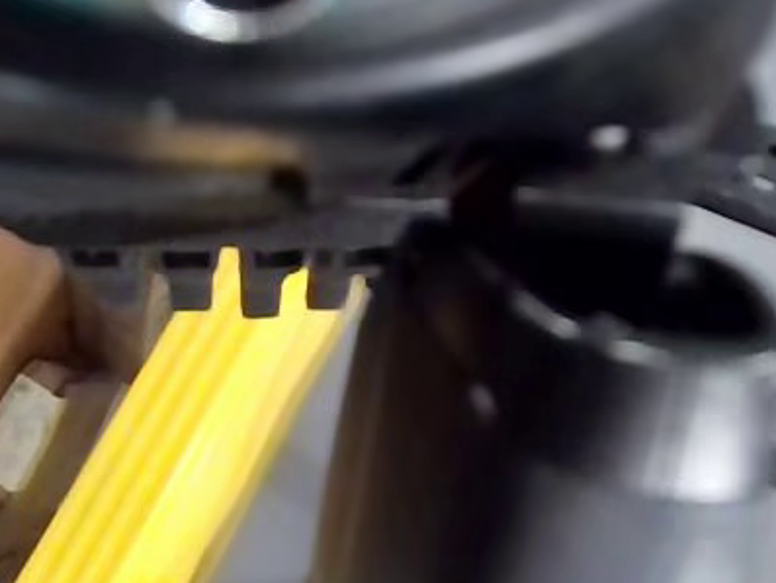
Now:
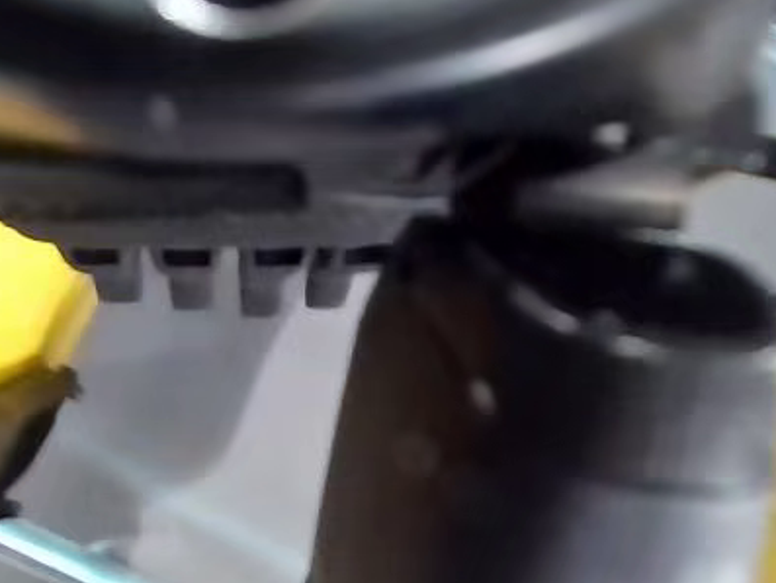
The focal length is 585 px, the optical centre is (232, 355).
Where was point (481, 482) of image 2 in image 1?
on the gripper
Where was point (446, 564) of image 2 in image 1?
on the gripper
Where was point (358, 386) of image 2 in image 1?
on the gripper
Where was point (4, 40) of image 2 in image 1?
on the gripper
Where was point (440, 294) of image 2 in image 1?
on the gripper
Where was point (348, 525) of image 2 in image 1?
on the gripper
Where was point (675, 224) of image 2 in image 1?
on the gripper
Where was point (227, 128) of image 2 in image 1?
on the gripper
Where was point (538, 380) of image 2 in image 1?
on the gripper
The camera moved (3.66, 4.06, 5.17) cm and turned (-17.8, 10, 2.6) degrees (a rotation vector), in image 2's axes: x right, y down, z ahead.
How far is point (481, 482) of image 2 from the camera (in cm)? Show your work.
Match in image 1: it moves with the camera, so can't triangulate
Depth by eye ≈ 4.7 cm
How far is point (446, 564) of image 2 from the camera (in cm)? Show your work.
Match in image 1: it moves with the camera, so can't triangulate
Depth by eye ≈ 5.0 cm
